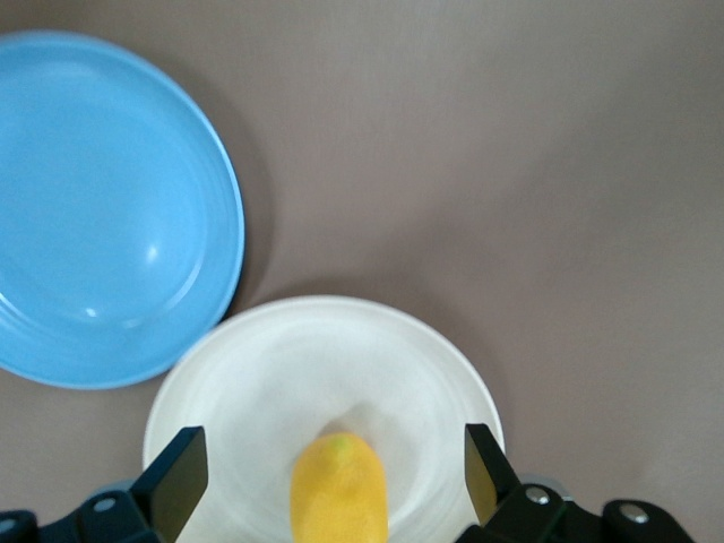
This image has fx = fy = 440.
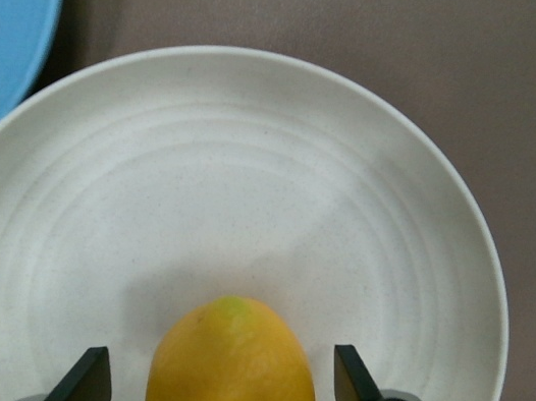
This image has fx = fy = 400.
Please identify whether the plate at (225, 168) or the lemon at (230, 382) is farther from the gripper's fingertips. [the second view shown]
the plate

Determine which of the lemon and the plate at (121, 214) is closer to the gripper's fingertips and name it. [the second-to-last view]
the lemon

